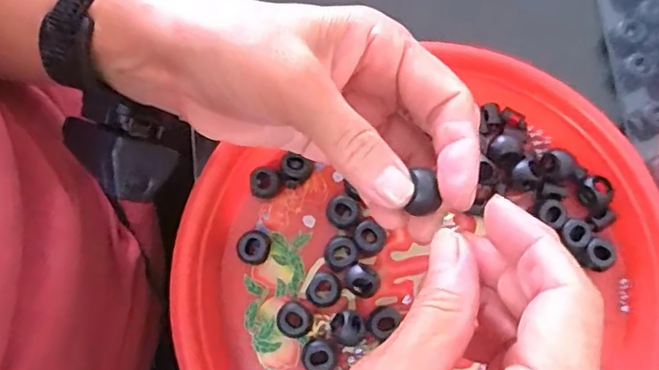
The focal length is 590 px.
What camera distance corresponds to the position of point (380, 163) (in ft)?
0.69

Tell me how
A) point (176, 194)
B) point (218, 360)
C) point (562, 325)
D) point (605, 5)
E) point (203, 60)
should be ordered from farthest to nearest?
point (176, 194)
point (605, 5)
point (218, 360)
point (203, 60)
point (562, 325)

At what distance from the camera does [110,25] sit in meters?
0.25

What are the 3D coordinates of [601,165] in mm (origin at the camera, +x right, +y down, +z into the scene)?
(139, -10, 303)

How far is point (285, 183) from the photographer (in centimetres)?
30.7

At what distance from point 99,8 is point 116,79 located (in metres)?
0.03

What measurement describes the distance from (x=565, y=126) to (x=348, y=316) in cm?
14.9

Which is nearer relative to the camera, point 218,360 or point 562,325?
point 562,325

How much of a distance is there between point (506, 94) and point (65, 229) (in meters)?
0.25

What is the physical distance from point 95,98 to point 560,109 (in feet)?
0.76

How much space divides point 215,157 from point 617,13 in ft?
0.80

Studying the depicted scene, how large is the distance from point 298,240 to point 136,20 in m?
0.14

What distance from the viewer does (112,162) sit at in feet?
0.90

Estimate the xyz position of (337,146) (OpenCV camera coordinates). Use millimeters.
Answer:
(3, -14, 211)

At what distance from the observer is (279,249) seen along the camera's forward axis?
309 mm

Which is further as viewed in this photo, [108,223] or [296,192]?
[108,223]

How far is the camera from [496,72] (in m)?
0.31

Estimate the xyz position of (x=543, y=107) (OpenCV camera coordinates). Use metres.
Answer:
(0.112, -0.041, 0.308)

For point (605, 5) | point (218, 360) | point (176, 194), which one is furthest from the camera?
point (176, 194)

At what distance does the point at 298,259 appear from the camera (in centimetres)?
30.8

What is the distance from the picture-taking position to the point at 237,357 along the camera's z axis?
29.4 centimetres

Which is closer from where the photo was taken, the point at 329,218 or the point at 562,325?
the point at 562,325

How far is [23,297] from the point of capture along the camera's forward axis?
0.29 meters
